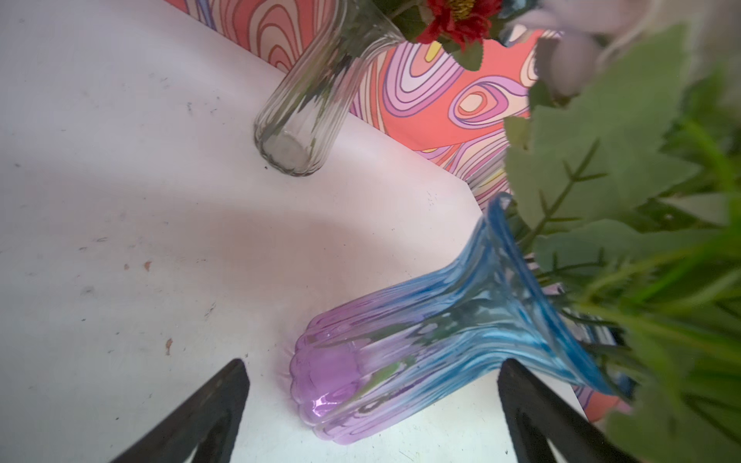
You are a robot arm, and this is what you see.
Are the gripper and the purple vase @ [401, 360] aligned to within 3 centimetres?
no
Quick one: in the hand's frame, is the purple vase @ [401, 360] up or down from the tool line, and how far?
down: 6.0 centimetres
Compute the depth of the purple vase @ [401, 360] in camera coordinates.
approximately 16.9 centimetres
